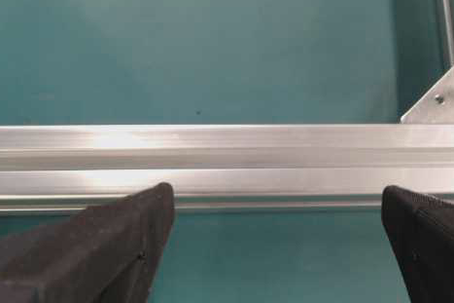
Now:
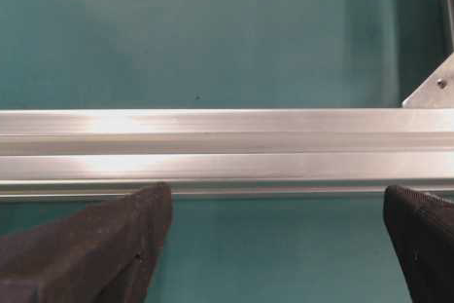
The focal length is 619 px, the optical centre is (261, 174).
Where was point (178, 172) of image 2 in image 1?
[179, 187]
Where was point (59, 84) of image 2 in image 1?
[60, 99]
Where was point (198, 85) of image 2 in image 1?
[199, 100]
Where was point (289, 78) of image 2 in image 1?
[288, 94]
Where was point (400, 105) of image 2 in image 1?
[398, 121]
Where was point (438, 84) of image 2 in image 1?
[436, 100]
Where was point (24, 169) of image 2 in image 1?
[26, 183]
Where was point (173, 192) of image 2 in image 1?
[174, 207]
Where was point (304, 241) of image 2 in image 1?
[304, 255]
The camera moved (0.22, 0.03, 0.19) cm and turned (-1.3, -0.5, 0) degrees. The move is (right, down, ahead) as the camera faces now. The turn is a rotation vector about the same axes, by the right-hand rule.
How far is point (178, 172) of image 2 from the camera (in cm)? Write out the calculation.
Match in image 1: (179, 187)
Lens distortion: small
With the camera's turn undone = (179, 187) rotated by (1.3, 0.5, 0) degrees = (185, 173)
Shift in x = 185 - 178 = 7 px, too small to triangulate
Estimated depth ≈ 23.4 cm
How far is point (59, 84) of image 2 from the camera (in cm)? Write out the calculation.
Match in image 1: (60, 99)
Lens distortion: small
With the camera's turn undone = (60, 99) rotated by (1.3, 0.5, 0) degrees = (65, 85)
Shift in x = 65 - 59 = 6 px, too small to triangulate
Estimated depth ≈ 27.2 cm
